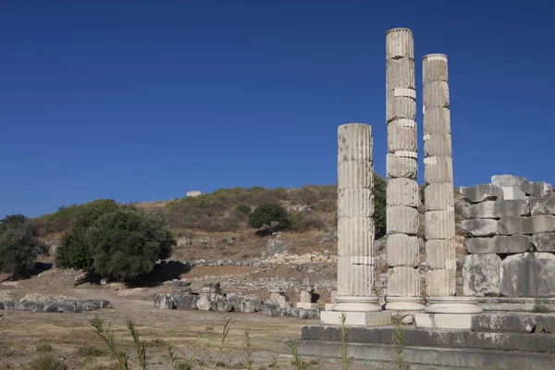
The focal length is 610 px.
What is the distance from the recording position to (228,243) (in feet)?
183

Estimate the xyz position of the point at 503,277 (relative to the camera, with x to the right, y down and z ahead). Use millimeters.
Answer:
(6831, 2808, 18406)

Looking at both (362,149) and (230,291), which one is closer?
(362,149)

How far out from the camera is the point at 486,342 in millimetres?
11867

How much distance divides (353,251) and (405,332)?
2.40m

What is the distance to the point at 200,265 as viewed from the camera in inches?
1746

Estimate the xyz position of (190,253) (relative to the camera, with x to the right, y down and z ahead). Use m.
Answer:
(-7.61, 6.00, 53.06)

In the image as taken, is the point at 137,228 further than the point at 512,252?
Yes

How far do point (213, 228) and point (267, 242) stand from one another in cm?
1844

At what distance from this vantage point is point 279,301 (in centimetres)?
2909

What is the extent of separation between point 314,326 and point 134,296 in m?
23.7

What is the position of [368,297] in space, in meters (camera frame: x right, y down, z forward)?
(2.10, 2.59, 14.05)

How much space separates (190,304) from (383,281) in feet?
32.4

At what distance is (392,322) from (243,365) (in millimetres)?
5153

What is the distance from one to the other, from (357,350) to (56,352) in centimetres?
653

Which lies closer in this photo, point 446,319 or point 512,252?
point 446,319

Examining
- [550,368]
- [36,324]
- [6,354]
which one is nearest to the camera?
[550,368]

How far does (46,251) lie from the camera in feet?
164

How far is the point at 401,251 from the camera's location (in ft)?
56.6

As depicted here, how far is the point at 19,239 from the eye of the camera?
4397 cm

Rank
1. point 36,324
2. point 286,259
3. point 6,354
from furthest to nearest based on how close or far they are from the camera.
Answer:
point 286,259, point 36,324, point 6,354

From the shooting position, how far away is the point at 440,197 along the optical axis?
1773cm

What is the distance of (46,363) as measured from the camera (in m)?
10.7
